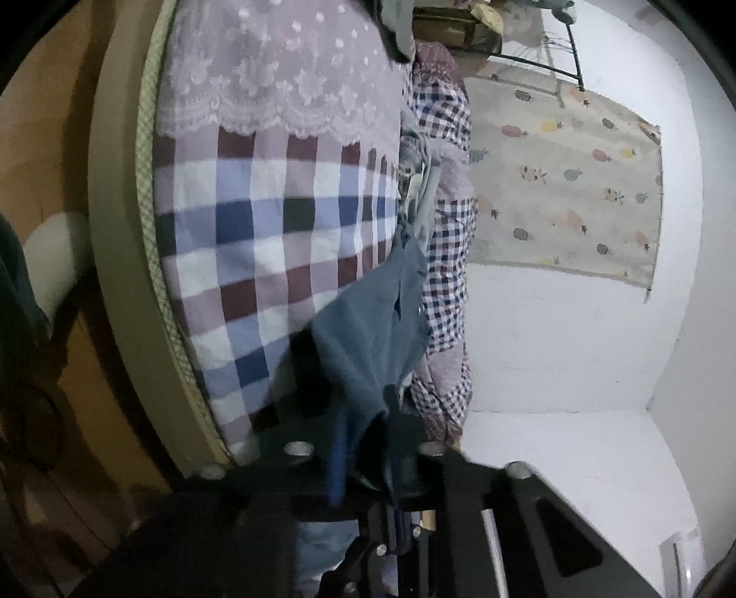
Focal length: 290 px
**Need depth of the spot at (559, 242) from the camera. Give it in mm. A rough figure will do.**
Approx. 1365 mm

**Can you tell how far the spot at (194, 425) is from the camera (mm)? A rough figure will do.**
Approx. 148 mm

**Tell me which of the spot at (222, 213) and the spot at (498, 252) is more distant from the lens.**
The spot at (498, 252)

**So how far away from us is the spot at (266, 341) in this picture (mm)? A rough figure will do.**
Approx. 172 mm

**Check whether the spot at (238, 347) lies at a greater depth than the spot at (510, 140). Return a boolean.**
False

